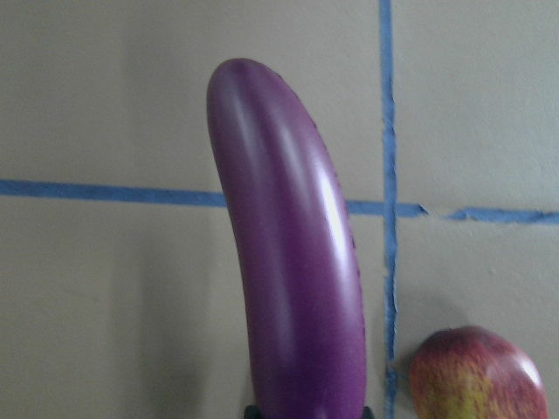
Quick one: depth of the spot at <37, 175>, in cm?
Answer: 26.1
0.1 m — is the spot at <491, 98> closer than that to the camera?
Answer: No
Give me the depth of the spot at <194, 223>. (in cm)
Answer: 27.4
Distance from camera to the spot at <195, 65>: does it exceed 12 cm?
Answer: Yes
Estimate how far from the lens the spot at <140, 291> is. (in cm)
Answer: 26.5
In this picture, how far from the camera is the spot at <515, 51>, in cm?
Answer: 32.4
